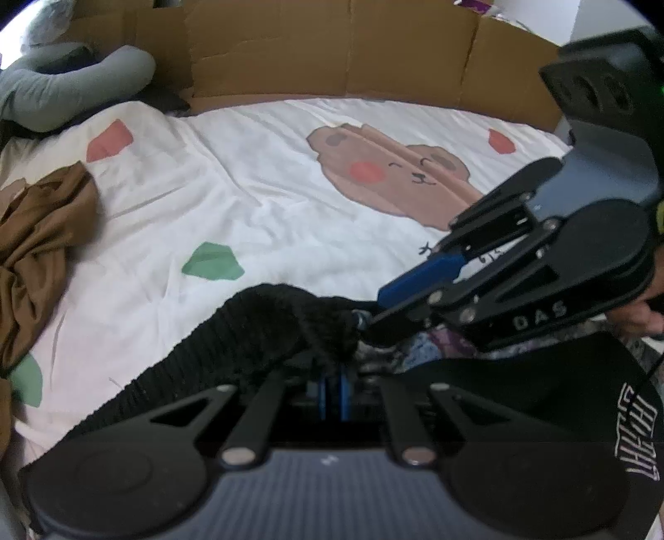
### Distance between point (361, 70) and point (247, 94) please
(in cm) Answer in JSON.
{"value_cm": 22.0}

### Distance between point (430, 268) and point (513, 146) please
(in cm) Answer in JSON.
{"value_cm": 41.3}

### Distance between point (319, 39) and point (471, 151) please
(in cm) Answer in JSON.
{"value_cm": 33.2}

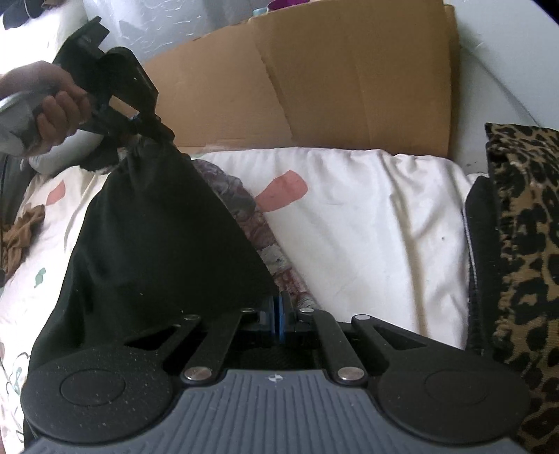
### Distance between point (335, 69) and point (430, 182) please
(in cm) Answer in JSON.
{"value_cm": 16.5}

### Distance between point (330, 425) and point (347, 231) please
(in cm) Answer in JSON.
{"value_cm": 20.0}

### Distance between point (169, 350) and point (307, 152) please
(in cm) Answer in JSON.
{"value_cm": 31.9}

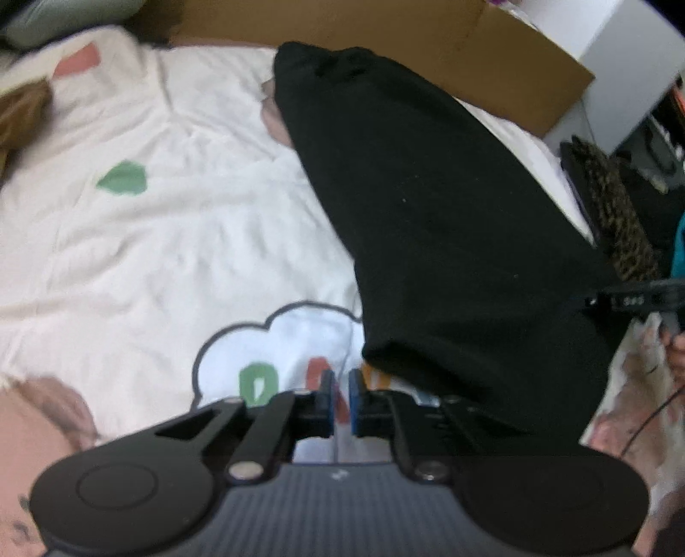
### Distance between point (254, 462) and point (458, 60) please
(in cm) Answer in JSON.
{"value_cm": 62.1}

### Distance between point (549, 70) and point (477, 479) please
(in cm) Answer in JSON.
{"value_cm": 63.2}

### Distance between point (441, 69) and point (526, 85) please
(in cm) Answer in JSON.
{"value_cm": 16.3}

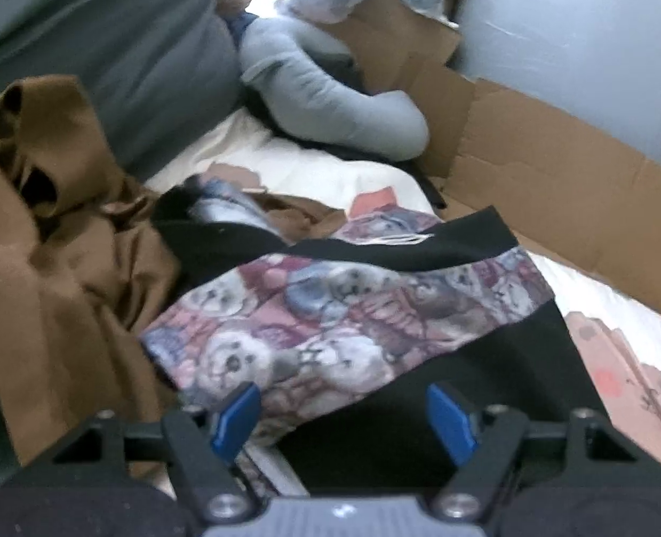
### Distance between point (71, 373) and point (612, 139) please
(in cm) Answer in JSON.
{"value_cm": 69.3}

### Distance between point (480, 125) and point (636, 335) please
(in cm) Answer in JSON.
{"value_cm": 41.1}

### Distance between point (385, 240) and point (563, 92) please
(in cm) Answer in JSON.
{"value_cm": 48.4}

